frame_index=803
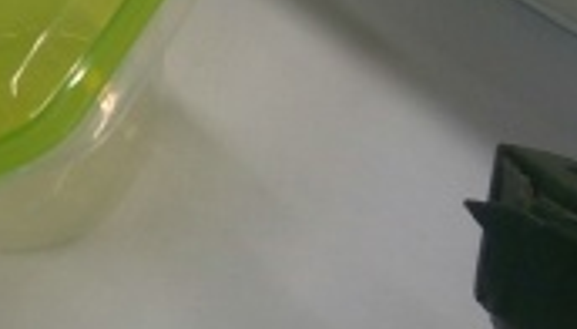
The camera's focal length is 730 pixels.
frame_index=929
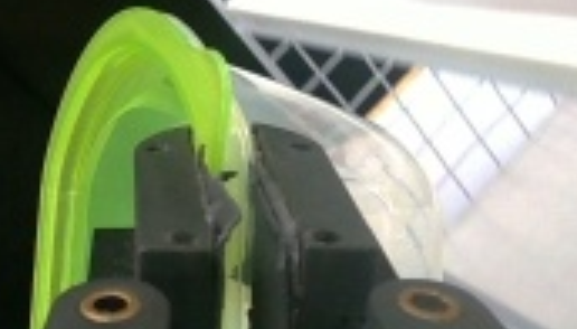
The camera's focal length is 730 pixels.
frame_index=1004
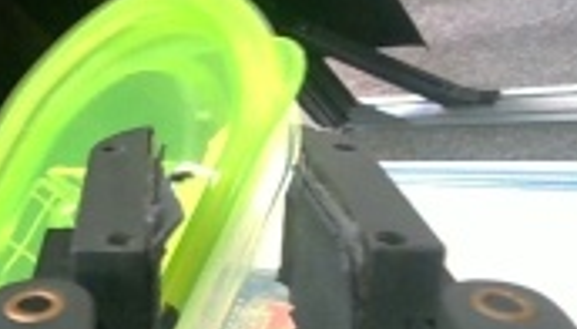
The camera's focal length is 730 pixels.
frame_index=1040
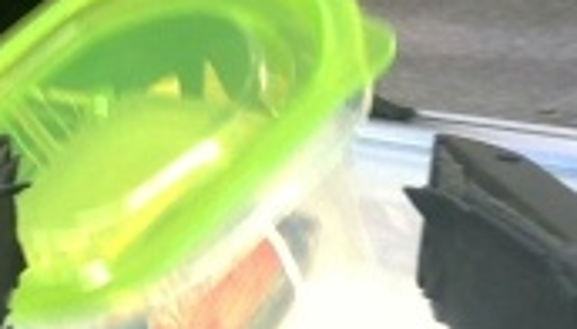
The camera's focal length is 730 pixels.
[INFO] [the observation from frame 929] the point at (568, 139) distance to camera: 0.43 m
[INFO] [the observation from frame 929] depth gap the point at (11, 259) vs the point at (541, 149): 0.79 m
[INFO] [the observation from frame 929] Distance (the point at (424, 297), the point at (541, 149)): 0.38 m
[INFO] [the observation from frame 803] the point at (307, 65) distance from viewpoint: 0.21 m
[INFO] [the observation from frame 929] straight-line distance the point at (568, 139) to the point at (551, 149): 0.01 m
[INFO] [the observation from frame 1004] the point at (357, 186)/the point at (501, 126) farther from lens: the point at (501, 126)
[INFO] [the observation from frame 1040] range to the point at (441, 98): 1.57 m
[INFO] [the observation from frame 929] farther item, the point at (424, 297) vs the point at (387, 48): the point at (387, 48)
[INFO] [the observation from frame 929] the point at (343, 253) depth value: 0.08 m
